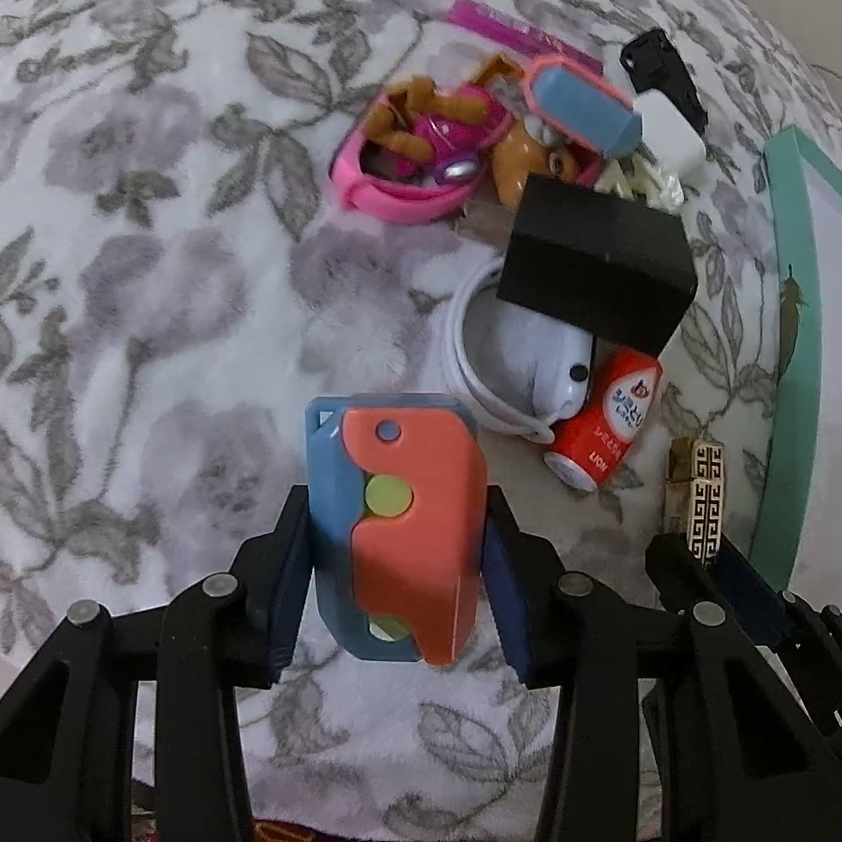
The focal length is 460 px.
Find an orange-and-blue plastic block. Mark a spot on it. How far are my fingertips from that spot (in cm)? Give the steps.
Where the fingertips would meet: at (390, 501), depth ≈ 13.1 cm
Orange-and-blue plastic block: at (395, 466), depth ≈ 9.3 cm
Ahead = object depth − fingertip depth = 9.3 − 13.1 = -3.8 cm
Right of the fingertips ≈ 0.1 cm
Down from the fingertips ≈ -1.7 cm
Distance = √(ahead² + right² + down²) = √((-3.8)² + 0.1² + (-1.7)²) = 4.2 cm
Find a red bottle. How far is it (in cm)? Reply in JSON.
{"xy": [592, 442], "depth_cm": 13.6}
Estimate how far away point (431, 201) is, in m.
0.145
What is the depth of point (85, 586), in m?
0.126
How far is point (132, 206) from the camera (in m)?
0.144
